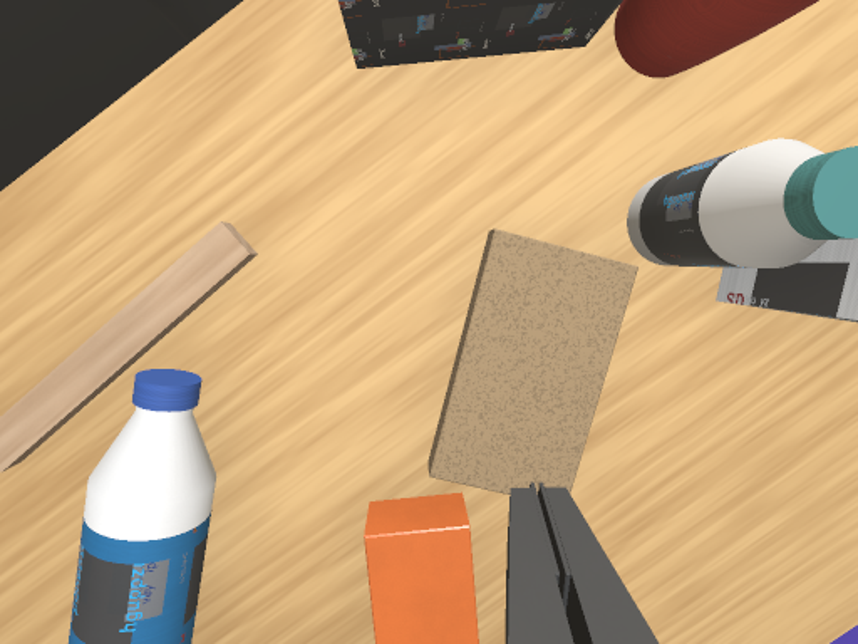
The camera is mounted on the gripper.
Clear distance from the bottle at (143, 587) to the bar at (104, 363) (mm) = 14
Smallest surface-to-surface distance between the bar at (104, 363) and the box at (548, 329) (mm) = 120
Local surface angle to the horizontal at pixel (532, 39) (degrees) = 90
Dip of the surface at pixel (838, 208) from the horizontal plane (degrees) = 0
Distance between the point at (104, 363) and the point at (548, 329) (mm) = 236
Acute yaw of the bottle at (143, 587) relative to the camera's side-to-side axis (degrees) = 79
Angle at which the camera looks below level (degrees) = 82
